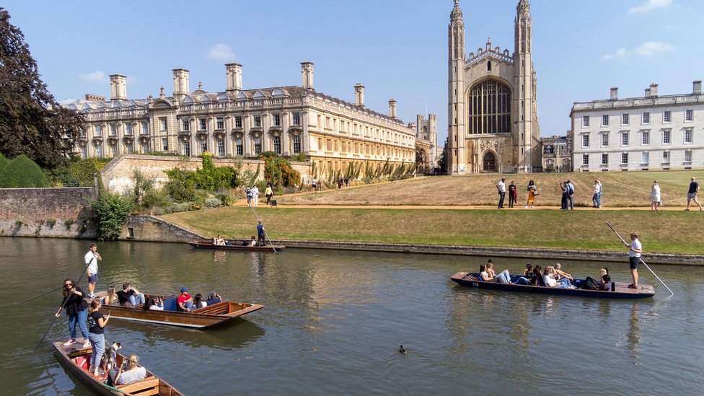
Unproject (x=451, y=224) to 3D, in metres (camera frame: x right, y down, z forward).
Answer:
(5.76, 1.54, 27.48)

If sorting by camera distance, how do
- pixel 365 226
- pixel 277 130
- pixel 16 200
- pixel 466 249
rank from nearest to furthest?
pixel 466 249
pixel 365 226
pixel 16 200
pixel 277 130

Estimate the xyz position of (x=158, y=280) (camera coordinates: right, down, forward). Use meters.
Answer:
(-8.07, 3.46, 19.88)

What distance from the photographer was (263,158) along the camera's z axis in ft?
162

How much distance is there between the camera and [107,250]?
28.5 m

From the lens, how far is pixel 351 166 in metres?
57.6

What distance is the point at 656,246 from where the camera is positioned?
71.6ft

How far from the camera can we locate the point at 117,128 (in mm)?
63156

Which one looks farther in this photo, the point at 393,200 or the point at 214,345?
the point at 393,200

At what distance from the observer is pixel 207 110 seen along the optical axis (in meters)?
58.3

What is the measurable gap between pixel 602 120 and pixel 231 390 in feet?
218

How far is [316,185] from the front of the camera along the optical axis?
48.4 meters

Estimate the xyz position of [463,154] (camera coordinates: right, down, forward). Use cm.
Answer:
(1727, -670, 7388)

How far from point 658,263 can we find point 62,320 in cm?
2340

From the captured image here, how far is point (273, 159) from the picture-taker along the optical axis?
161ft

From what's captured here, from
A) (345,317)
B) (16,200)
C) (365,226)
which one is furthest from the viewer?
(16,200)

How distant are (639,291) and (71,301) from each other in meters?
16.9

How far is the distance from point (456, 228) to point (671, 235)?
402 inches

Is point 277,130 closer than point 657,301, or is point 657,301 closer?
point 657,301

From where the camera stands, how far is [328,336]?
1308 cm

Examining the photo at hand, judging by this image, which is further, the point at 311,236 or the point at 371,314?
the point at 311,236

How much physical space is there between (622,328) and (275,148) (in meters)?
46.6

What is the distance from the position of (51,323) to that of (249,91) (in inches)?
1916
